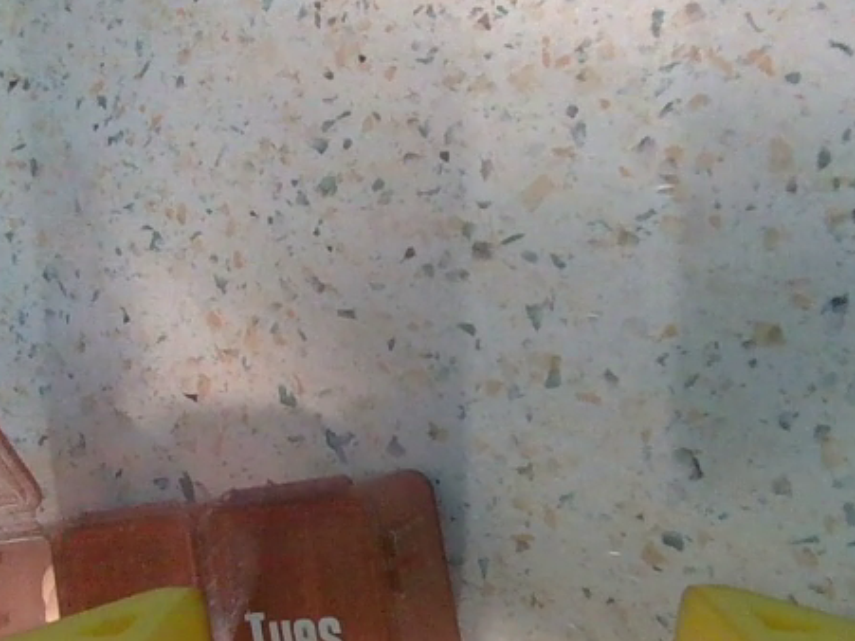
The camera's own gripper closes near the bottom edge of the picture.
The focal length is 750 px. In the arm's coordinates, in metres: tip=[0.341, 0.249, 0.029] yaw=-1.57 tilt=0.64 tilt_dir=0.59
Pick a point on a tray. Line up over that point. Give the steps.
Tray: pixel (323, 626)
Going straight down, the gripper lands at: (450, 617)
Gap right in the picture ~ -0.015 m
Gap up in the picture ~ 0.000 m
Picture right, in the arm's axes = (cos(yaw), sin(yaw)) = (cos(-1.57), sin(-1.57)) = (0.001, -1.000)
Picture up, in the arm's axes = (-sin(yaw), cos(yaw)) = (1.000, 0.001)
Move = gap right * picture right + gap up * picture up = -0.015 * (0.001, -1.000) + 0.000 * (1.000, 0.001) = (0.000, 0.015) m
Goal = tip + move = (0.341, 0.249) + (0.000, 0.015) = (0.341, 0.264) m
Length of the move = sqrt(0.000**2 + 0.015**2) = 0.015 m
Already lined up (within 0.02 m)? 0.015 < 0.02, so yes
